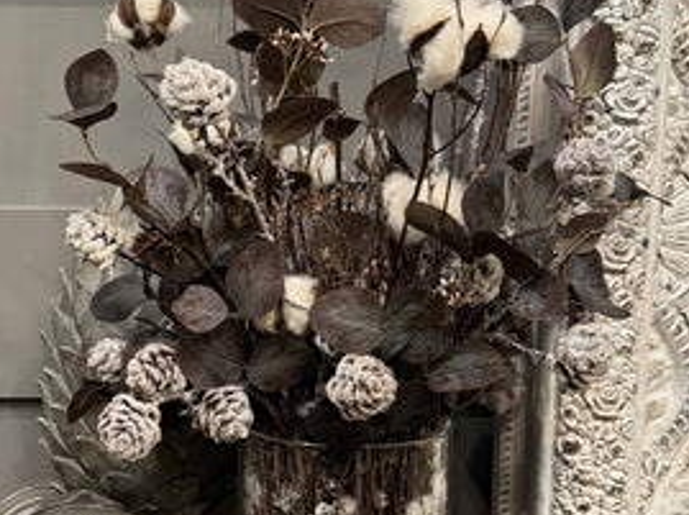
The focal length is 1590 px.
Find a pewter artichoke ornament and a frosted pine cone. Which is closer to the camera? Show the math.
Pewter artichoke ornament: pixel (80, 444), depth ≈ 125.6 cm
Frosted pine cone: pixel (195, 90), depth ≈ 100.2 cm
Compare the depths: 100.2 < 125.6
Closer: frosted pine cone
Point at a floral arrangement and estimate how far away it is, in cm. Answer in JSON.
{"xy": [336, 196], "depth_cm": 111.3}
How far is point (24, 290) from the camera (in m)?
1.365
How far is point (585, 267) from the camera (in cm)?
112.8
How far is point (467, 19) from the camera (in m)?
0.987
